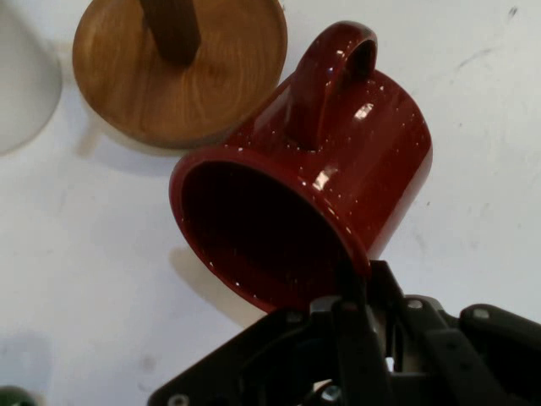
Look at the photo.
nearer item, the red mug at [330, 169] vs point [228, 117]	the red mug at [330, 169]
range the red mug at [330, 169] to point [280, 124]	0.9 in
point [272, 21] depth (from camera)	13.6 in
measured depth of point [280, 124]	6.8 in
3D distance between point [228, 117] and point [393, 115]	6.0 in
